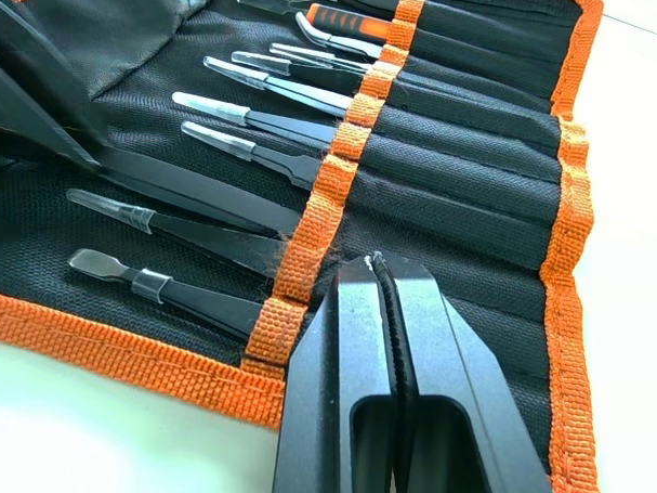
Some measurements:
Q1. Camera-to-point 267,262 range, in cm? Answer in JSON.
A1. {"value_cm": 10.5}

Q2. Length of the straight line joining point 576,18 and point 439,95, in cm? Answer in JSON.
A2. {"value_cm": 8.7}

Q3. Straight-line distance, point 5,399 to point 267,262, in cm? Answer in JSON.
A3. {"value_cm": 6.2}

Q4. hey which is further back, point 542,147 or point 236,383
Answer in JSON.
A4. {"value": "point 542,147"}

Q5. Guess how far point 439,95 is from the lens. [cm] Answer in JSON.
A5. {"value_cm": 13.9}

